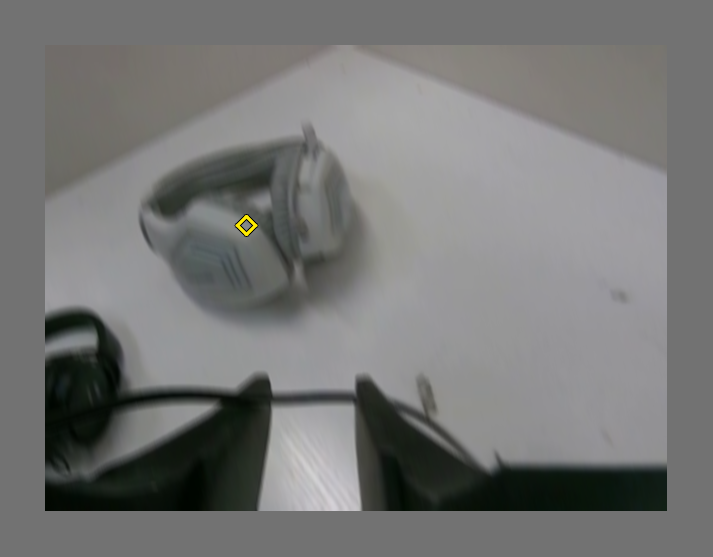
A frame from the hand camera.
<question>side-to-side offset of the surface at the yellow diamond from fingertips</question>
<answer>5.9 centimeters left</answer>
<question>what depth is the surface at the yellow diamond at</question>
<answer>35.7 centimeters</answer>
